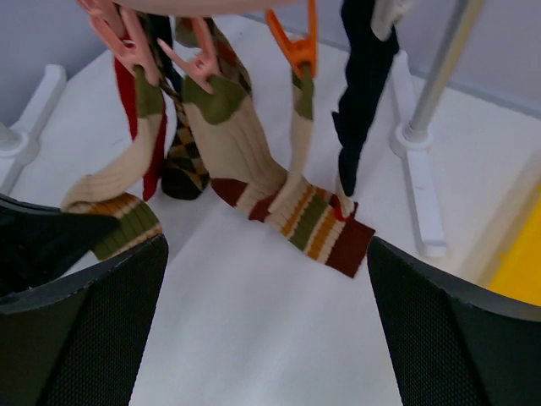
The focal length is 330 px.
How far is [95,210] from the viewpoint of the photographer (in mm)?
309

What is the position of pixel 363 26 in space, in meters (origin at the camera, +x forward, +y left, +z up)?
(0.216, -0.061, 0.116)

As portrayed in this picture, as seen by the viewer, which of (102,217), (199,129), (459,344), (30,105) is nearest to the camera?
(459,344)

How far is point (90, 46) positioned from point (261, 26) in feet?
1.13

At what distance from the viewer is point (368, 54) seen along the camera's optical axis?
0.739 feet

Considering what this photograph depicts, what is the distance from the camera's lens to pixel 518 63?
486mm

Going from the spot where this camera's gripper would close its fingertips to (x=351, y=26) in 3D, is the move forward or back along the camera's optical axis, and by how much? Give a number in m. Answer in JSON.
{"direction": "forward", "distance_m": 0.075}

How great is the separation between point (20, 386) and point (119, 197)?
285mm

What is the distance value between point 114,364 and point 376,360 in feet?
1.10

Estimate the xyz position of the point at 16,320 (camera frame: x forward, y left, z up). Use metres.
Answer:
(0.062, 0.049, -0.022)

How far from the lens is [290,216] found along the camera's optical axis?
1.270ft

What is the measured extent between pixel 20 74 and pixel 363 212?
0.63 meters

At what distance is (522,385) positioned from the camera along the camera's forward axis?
0.200 feet

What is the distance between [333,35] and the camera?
61.6cm

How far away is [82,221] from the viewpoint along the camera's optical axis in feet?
0.97

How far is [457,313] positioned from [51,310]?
3.65 inches

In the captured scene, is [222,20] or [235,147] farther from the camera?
[222,20]

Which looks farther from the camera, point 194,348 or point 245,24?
point 245,24

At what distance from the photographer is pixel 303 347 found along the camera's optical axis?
1.238 feet

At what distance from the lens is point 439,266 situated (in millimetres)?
410

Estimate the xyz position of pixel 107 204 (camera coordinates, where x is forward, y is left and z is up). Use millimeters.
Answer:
(319, 159, -1)

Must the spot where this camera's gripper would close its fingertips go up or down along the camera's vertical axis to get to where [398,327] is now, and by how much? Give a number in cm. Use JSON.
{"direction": "down", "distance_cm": 2.5}

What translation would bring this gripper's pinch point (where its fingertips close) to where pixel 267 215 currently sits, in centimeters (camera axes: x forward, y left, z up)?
(17.6, 0.1, 0.6)

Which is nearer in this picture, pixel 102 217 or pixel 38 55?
pixel 102 217

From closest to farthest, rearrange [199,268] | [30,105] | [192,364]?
[192,364] → [199,268] → [30,105]

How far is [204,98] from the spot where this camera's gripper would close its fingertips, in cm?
14.9

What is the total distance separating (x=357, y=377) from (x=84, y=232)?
317mm
